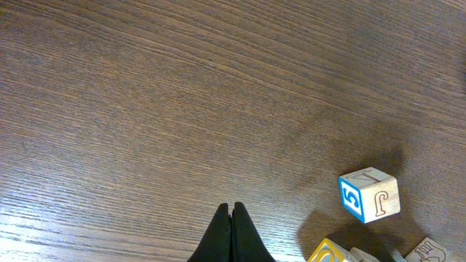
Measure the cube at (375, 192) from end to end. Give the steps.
Real size: about 4.3 cm
Edge pixels: (342, 202), (397, 186)
Apparent size = sqrt((397 - 342)^2 + (202 - 186)^2) = 57 px
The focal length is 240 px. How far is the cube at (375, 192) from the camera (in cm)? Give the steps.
Depth = focal length * real size / apparent size = 240 * 4.3 / 57 = 18.1 cm
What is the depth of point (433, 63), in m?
0.200
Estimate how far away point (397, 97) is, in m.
0.201
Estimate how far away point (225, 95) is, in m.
0.182
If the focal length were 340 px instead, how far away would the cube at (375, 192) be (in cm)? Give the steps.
Depth = focal length * real size / apparent size = 340 * 4.3 / 57 = 25.6 cm
